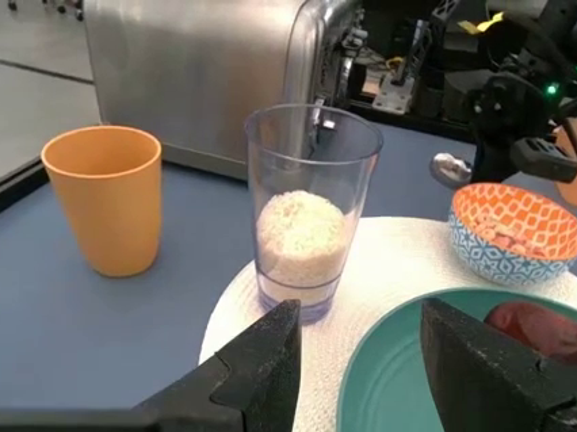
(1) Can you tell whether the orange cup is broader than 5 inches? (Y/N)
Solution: N
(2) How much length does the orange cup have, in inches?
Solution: 5
